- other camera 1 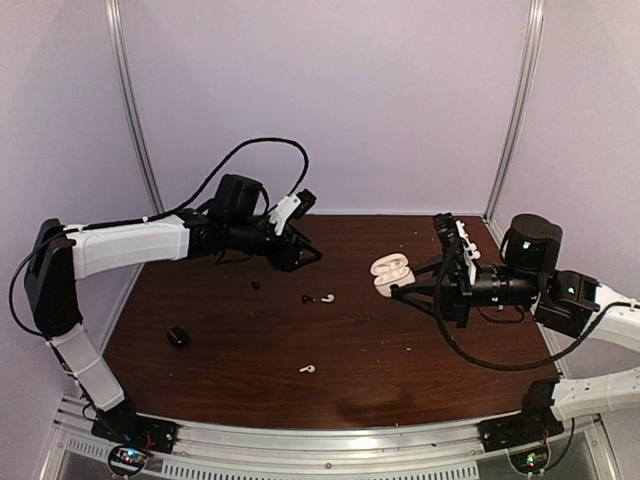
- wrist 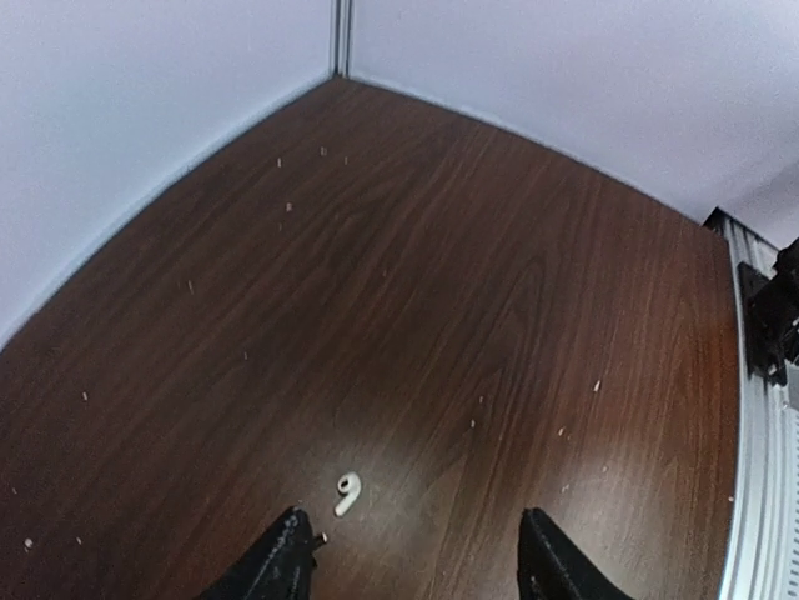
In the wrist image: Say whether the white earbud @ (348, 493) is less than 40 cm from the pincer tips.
Yes.
